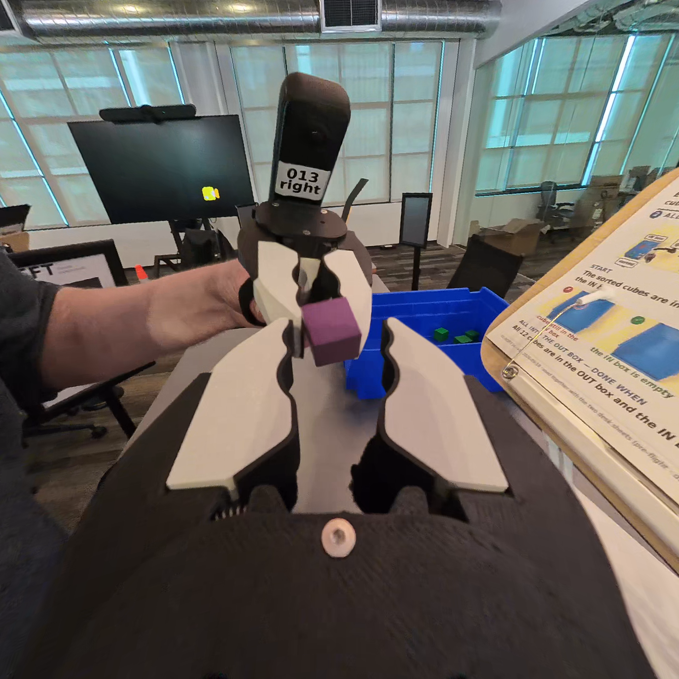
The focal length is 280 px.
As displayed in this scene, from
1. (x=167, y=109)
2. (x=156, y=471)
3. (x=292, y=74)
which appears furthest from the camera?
(x=167, y=109)

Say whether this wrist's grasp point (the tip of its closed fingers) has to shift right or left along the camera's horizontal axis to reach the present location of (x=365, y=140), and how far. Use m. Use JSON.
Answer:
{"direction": "right", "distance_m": 0.418}

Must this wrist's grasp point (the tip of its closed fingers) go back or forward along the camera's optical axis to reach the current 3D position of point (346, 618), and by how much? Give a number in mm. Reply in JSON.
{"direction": "back", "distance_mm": 103}

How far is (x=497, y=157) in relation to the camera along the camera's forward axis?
14.815ft

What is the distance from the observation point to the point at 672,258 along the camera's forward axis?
0.194 metres

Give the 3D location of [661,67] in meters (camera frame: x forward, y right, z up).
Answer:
(4.087, 4.625, 3.899)

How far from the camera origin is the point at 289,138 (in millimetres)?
187

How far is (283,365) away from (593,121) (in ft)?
22.217

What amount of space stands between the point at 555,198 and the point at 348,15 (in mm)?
4097

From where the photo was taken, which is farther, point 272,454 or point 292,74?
point 292,74

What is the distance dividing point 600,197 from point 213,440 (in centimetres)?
670.4

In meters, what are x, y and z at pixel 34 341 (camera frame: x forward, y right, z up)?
(0.273, -0.293, -0.002)

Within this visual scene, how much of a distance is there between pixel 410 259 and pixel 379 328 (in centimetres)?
428.0

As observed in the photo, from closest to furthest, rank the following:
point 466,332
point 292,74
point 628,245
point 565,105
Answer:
point 292,74 → point 628,245 → point 466,332 → point 565,105

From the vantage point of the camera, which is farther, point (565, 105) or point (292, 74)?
point (565, 105)

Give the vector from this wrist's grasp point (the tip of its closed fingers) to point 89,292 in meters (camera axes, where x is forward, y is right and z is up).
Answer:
(0.153, -0.260, 0.041)

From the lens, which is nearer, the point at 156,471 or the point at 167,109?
the point at 156,471

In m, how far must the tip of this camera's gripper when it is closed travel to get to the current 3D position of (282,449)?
0.084

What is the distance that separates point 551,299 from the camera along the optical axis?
9.61 inches

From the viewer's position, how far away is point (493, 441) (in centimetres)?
7.2

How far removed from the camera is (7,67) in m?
3.332

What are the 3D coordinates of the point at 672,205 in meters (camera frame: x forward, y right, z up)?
(0.211, 0.247, 0.099)

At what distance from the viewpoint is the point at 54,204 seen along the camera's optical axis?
401.4cm

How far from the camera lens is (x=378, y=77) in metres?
4.127

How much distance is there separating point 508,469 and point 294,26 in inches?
188.24

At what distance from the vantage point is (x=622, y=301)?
0.666 ft

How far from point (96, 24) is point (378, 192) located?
382.7 cm
